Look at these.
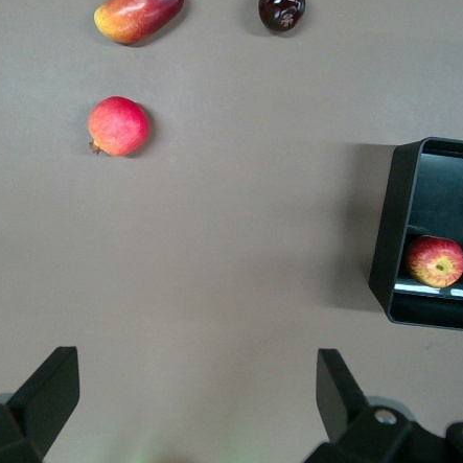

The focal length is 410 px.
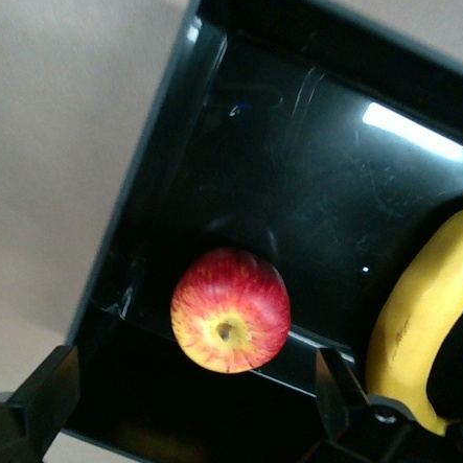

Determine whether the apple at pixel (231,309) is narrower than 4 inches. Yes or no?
yes
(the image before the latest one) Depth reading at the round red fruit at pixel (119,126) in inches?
20.7
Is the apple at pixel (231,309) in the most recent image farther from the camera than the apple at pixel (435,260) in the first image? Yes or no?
no
